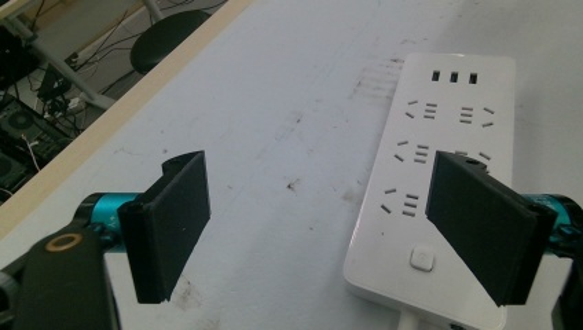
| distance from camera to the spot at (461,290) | 16 centimeters |
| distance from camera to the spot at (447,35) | 32 centimeters |
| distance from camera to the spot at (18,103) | 124 centimeters |
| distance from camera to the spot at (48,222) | 31 centimeters |
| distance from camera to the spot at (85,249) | 6 centimeters |
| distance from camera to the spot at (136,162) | 33 centimeters |
